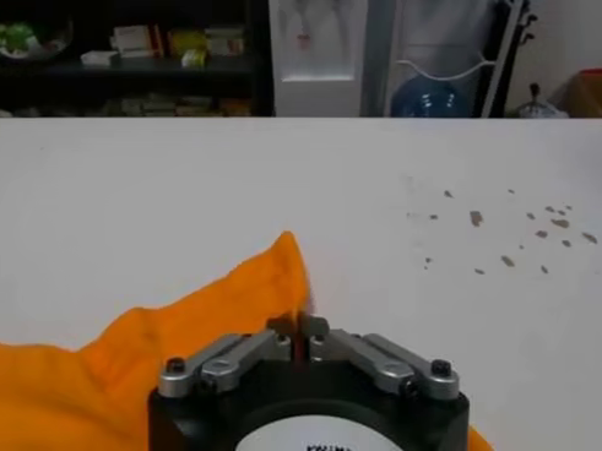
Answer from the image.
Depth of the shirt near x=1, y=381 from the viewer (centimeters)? 20.0 centimeters
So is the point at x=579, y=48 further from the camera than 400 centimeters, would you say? Nope
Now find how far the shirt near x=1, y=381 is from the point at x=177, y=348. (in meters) 0.092 meters
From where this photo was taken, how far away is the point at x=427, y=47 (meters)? 1.598 meters
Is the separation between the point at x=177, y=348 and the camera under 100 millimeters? Nope
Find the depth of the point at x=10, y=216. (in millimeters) 306 millimeters
